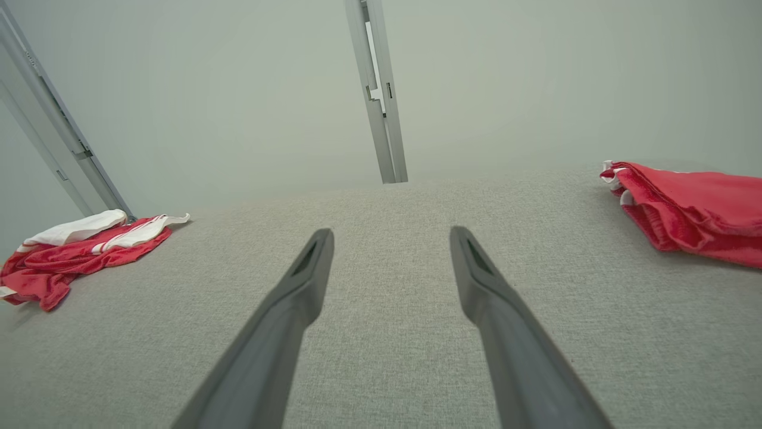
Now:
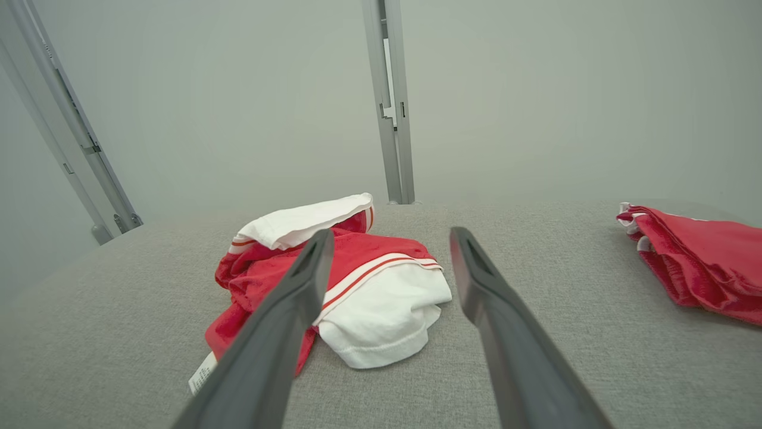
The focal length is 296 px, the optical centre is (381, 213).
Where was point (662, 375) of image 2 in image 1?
[643, 313]
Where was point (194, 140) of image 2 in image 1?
[184, 137]
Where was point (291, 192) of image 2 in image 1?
[285, 182]
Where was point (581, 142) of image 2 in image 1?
[568, 111]
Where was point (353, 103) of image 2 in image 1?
[340, 87]
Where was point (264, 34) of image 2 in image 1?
[245, 24]
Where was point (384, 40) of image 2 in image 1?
[366, 24]
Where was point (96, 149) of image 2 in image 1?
[88, 153]
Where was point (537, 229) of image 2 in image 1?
[525, 194]
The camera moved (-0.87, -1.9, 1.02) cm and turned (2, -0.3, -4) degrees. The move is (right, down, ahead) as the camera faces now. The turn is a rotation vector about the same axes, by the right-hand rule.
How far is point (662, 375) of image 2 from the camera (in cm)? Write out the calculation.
Same point in image 1: (643, 313)
Lens distortion: too large to triangulate
Depth by eye ≈ 19.8 cm
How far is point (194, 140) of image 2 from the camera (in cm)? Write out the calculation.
Same point in image 1: (184, 137)
Lens distortion: small
Corrected for the turn = (184, 137) rotated by (-2, 0.3, 4) degrees = (193, 135)
Shift in y = 135 − 140 = -5 px, too small to triangulate
Depth by eye ≈ 89.6 cm
